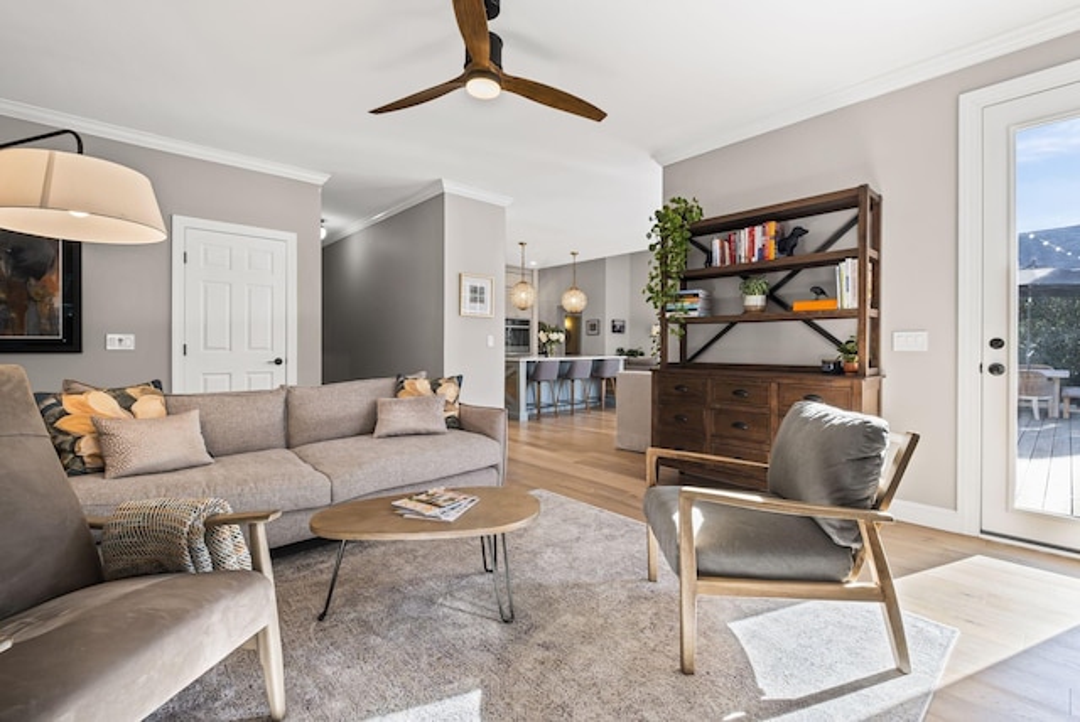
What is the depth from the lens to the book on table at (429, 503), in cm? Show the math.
Opposite edges: (395, 500), (471, 507)
Physical size across the view ≈ 29.4 cm
Size in pixels = √((471 - 395)² + (507 - 500)²) = 76 px
Focal length ≈ 520 px
Distance from the camera = focal length × physical size / size in pixels = 520 × 29.4 / 76 = 201.2 cm
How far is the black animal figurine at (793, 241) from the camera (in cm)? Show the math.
Opposite edges: (800, 226), (779, 256)
Physical size across the view ≈ 24.4 cm
Size in pixels = √((800 - 779)² + (256 - 226)²) = 37 px
Distance from the camera = focal length × physical size / size in pixels = 520 × 24.4 / 37 = 342.9 cm
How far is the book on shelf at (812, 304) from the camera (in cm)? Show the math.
Opposite edges: (791, 306), (837, 304)
Physical size across the view ≈ 29.0 cm
Size in pixels = √((837 - 791)² + (306 - 304)²) = 46 px
Distance from the camera = focal length × physical size / size in pixels = 520 × 29.0 / 46 = 327.8 cm
